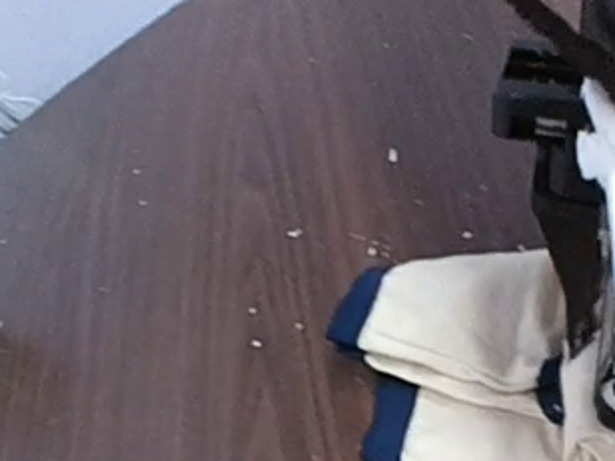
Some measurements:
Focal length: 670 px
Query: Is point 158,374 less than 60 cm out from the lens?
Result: Yes
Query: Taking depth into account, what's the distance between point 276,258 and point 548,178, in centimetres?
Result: 20.7
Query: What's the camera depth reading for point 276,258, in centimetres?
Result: 37.0
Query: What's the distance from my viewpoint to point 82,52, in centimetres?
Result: 78.3
